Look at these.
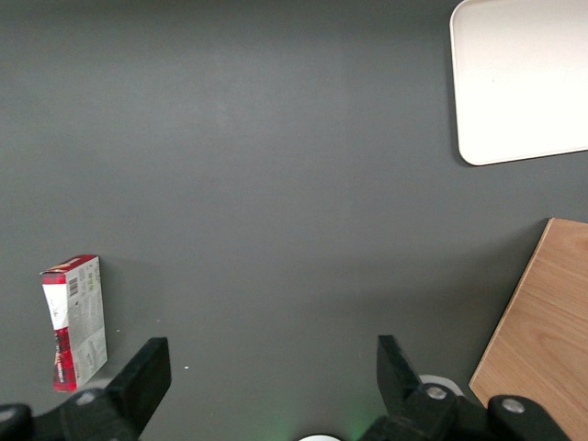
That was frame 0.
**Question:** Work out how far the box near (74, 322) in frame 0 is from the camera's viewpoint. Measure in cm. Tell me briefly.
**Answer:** 59.7 centimetres or so.

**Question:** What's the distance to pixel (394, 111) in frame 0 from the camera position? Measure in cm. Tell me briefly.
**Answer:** That's 60.3 centimetres.

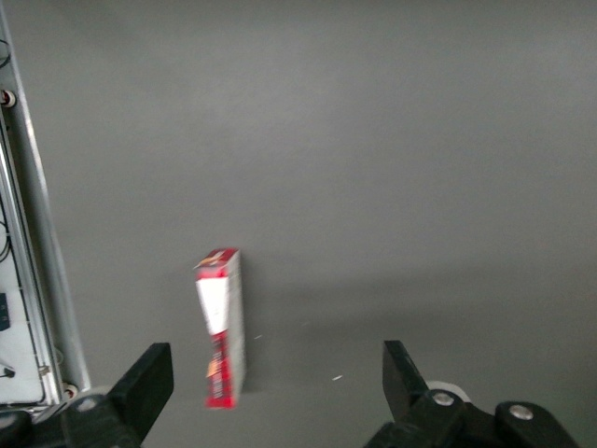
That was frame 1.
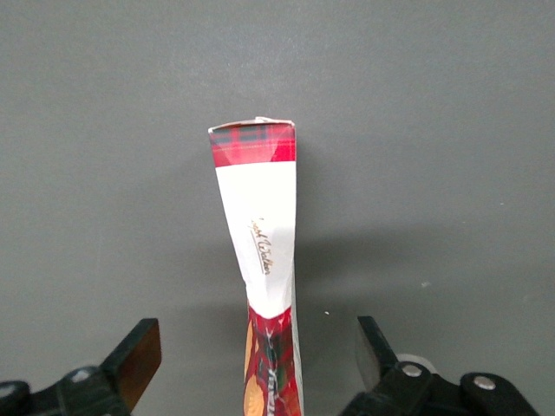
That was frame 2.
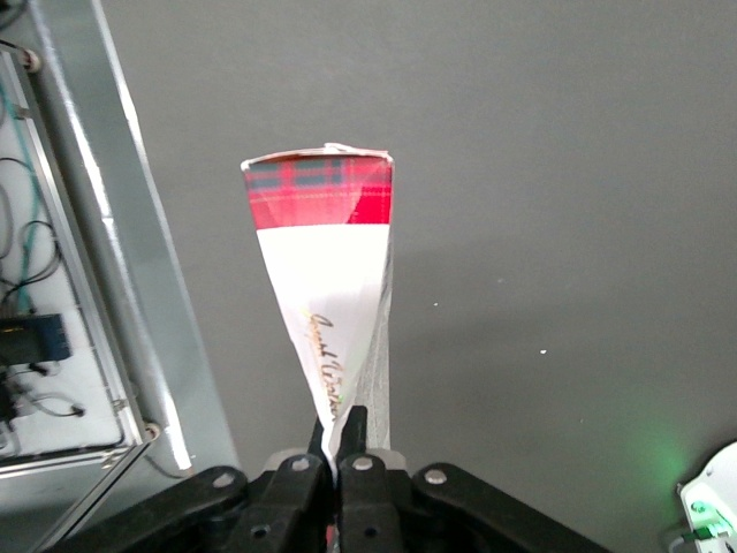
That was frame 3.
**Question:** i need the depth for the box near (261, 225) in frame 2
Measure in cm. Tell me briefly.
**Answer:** About 16.8 centimetres.

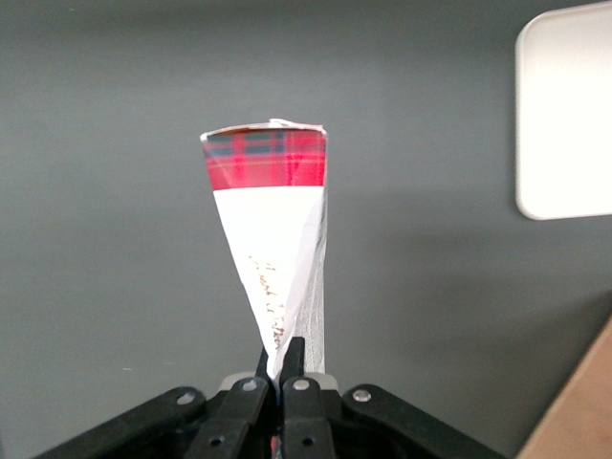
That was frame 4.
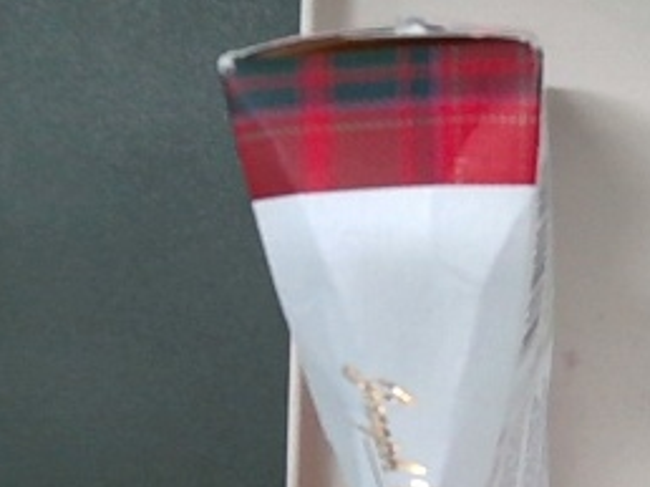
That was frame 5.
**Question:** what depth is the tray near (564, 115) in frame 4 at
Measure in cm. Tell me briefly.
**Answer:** 49.3 centimetres from the camera.

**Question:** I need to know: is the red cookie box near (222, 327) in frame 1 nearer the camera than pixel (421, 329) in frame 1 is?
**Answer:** Yep.

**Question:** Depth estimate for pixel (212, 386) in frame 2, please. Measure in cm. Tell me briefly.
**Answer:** The depth is 30.4 centimetres.

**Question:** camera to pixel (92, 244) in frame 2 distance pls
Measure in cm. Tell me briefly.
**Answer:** Approximately 28.2 centimetres.

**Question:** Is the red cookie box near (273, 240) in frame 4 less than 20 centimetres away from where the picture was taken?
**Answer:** Yep.

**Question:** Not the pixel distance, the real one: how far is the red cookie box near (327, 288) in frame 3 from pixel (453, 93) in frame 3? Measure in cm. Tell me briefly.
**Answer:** About 43.7 centimetres, straight-line.

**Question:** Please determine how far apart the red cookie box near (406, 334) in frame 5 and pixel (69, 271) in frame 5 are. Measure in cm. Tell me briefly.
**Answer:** Roughly 15.1 centimetres.

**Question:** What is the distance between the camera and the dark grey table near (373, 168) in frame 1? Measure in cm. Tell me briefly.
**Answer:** Somewhere near 55.7 centimetres.

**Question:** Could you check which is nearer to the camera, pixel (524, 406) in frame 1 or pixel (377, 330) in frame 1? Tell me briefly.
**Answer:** That would be pixel (524, 406) in frame 1.

